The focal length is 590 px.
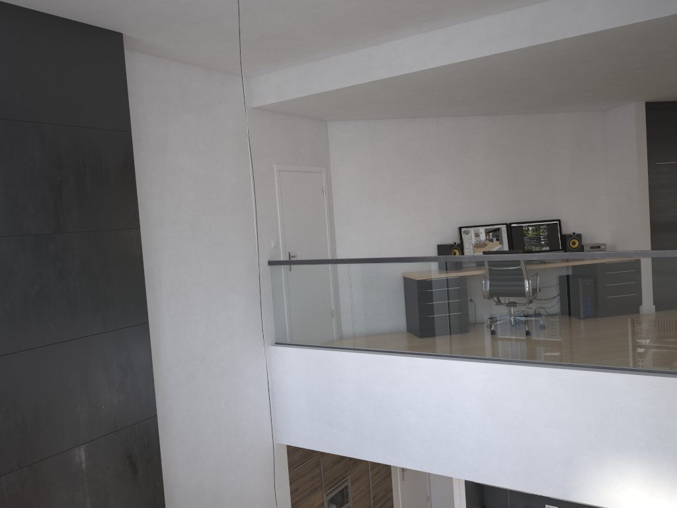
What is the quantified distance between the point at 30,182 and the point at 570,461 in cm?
442

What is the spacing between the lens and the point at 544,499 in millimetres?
7163

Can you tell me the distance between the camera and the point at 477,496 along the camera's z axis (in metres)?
7.40

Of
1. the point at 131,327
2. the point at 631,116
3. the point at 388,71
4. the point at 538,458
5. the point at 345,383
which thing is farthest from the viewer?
the point at 631,116

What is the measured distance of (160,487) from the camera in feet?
15.1

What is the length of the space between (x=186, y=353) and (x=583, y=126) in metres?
5.99

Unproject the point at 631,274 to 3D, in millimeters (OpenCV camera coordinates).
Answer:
(2166, 149, 4330)

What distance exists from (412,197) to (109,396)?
452cm

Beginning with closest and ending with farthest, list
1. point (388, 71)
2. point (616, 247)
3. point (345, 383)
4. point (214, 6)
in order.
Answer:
point (214, 6), point (388, 71), point (345, 383), point (616, 247)

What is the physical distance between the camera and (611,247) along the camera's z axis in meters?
8.07

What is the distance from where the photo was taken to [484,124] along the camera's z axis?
7649mm

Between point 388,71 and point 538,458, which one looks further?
point 388,71

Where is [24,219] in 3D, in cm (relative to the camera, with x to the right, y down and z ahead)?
(-202, -22, 378)

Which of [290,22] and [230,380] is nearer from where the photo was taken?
[290,22]

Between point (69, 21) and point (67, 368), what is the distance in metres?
2.39

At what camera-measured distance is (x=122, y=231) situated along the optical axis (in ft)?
14.4

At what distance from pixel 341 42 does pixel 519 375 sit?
317 cm

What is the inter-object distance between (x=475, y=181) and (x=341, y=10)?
3888 mm

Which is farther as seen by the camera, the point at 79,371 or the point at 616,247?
the point at 616,247

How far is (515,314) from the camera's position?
4.84 metres

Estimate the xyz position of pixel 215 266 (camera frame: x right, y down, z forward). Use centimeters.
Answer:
(-118, 12, 560)

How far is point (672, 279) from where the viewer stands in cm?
419

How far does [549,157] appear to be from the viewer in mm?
7848
